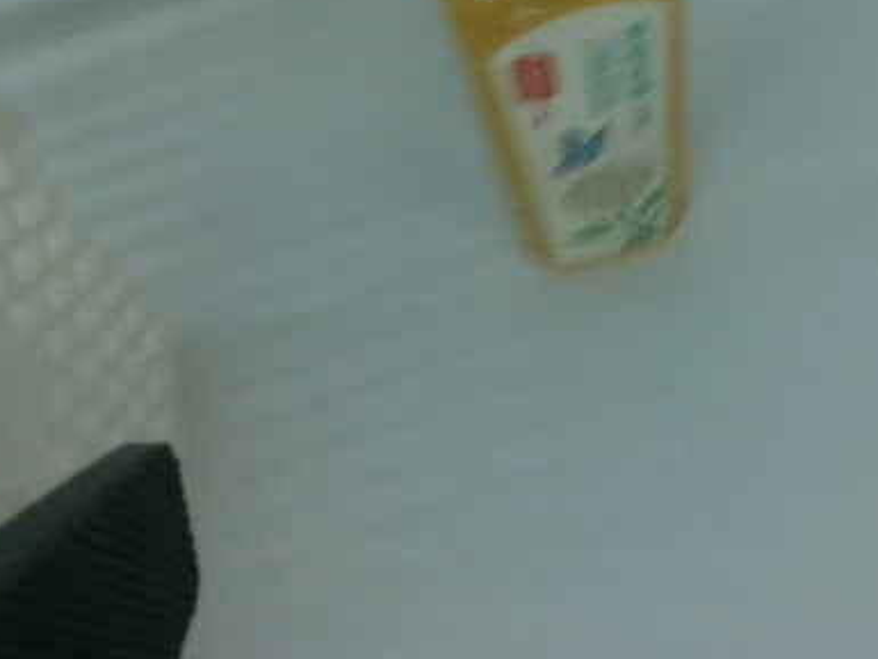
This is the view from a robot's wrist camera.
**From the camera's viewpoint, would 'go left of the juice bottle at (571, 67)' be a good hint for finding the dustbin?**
yes

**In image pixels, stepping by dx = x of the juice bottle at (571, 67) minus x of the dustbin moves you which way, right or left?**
right

